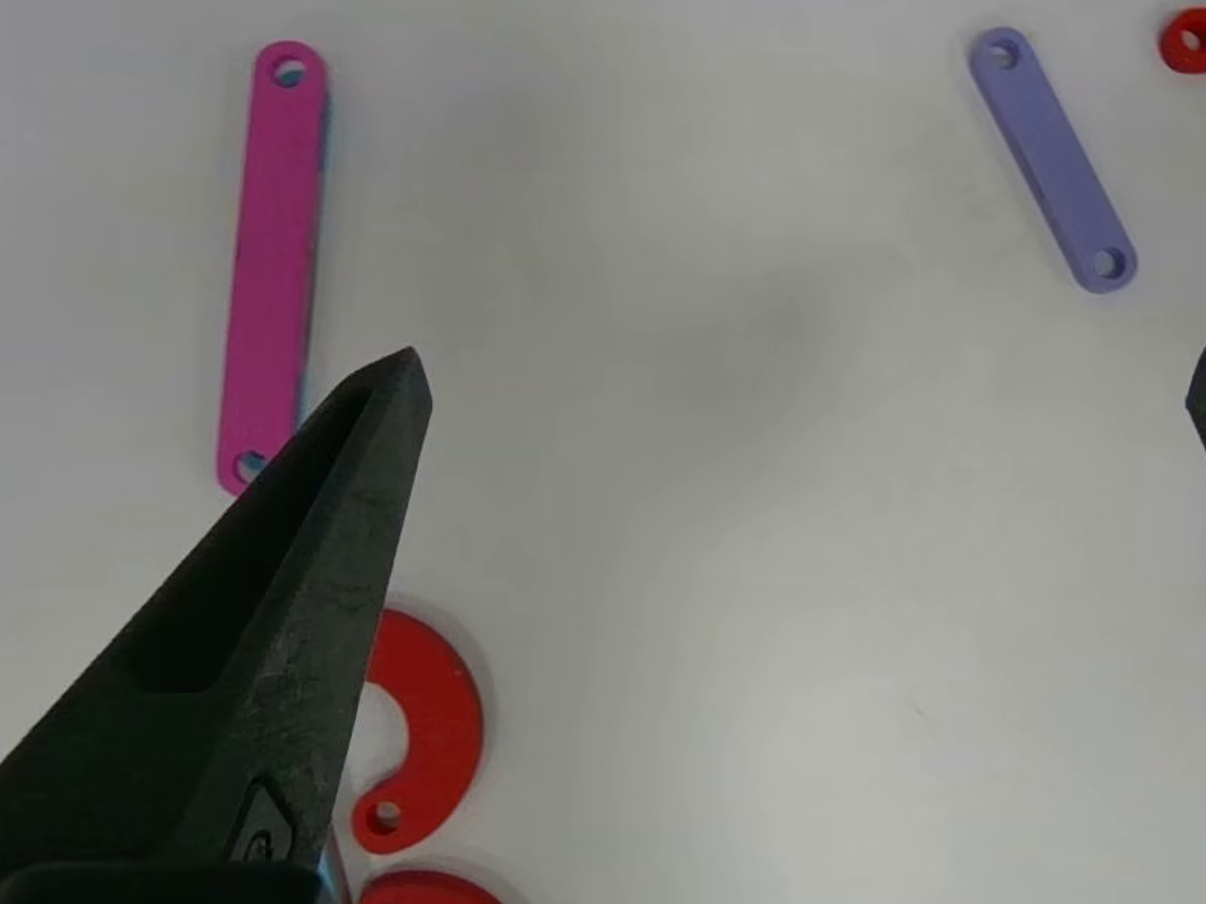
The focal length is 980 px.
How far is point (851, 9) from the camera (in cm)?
30.1
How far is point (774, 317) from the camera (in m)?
0.29
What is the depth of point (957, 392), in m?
0.30
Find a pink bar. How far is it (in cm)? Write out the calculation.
Pixel: (288, 72)
Endpoints: (233, 264), (312, 272)
Size in the image = √((312 − 233)² + (272 − 264)²) = 79 px
Physical size ≈ 2.2 cm
Distance = focal length × physical size / size in the image = 980 × 2.2 / 79 = 27.3 cm
